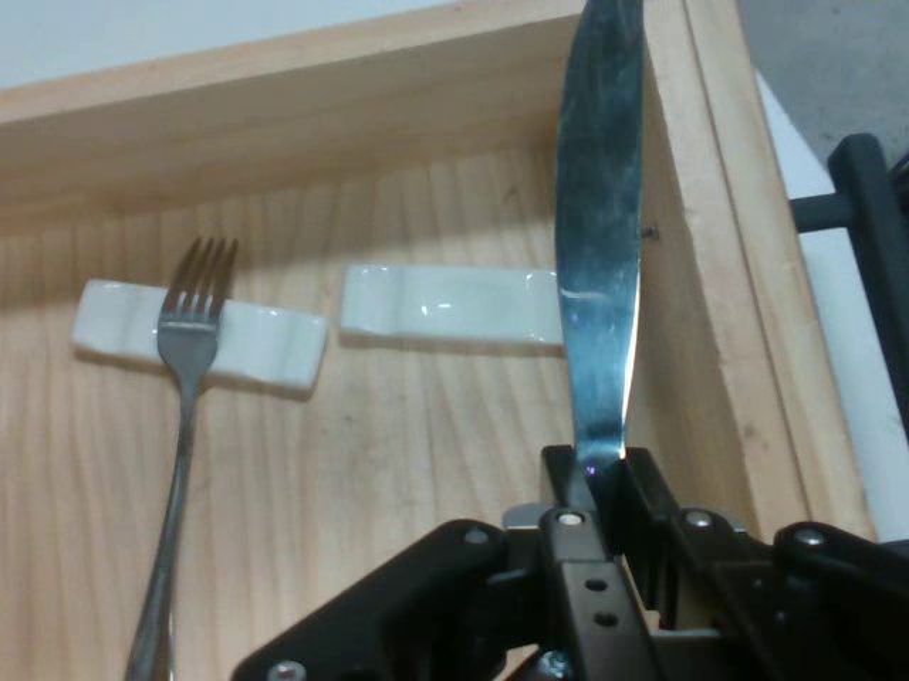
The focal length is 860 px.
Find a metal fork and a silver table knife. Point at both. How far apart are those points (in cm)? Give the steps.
Metal fork: at (186, 412), depth ≈ 37.4 cm
Silver table knife: at (595, 256), depth ≈ 18.1 cm
Gap across the image ≈ 15.4 cm
Depth gap = 37.4 − 18.1 = 19.3 cm
Straight-line distance = √(gap across the image² + depth gap²) = √(15.4² + 19.3²) = 24.7 cm
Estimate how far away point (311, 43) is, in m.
0.316
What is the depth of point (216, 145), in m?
0.357
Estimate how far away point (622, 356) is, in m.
0.180
